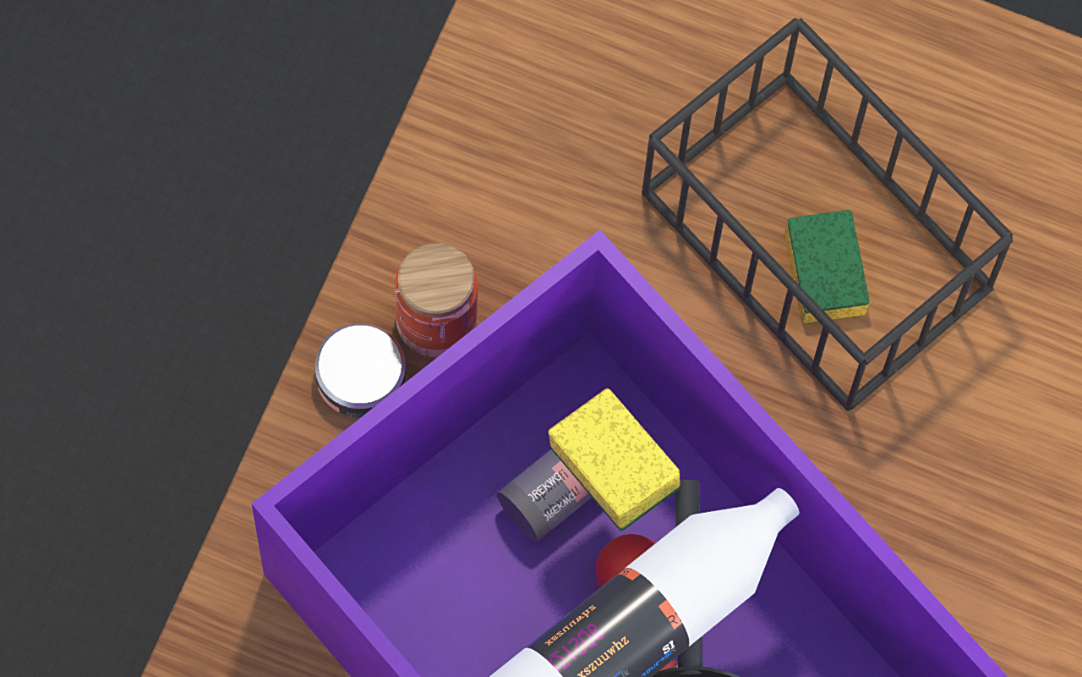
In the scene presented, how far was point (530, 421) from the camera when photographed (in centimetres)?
335.4

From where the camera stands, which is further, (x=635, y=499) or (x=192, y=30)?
(x=192, y=30)

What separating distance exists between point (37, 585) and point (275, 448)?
957mm

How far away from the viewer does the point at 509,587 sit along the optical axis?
10.819ft

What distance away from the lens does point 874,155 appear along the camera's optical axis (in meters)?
3.459

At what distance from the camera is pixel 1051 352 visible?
339.4 centimetres

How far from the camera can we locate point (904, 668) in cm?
324.7

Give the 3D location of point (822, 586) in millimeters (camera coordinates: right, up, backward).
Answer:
(260, -230, -3295)

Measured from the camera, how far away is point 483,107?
3.466 meters

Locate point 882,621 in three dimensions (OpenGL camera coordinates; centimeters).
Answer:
(30.8, -25.5, -320.8)

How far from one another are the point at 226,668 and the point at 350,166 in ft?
4.105

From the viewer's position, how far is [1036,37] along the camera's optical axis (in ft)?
11.503

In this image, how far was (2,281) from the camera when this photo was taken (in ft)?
14.250

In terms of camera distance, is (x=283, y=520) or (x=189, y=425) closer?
(x=283, y=520)

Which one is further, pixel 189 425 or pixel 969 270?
pixel 189 425

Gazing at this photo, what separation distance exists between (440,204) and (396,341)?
161mm

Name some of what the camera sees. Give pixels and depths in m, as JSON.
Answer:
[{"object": "can", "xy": [358, 368], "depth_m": 3.334}]

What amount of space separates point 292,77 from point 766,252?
4.279 ft
